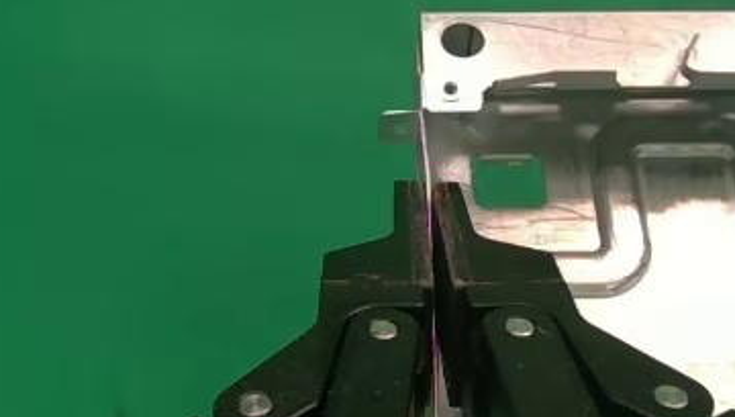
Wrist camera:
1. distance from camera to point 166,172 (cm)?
Close to 28.0 centimetres.
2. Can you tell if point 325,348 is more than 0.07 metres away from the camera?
yep
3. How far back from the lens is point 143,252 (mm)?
It's 276 millimetres away.
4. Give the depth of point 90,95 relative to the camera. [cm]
That's 28.6 centimetres.
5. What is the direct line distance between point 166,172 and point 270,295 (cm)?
approx 5.1 centimetres
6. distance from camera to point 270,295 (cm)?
It's roughly 27.4 centimetres from the lens.
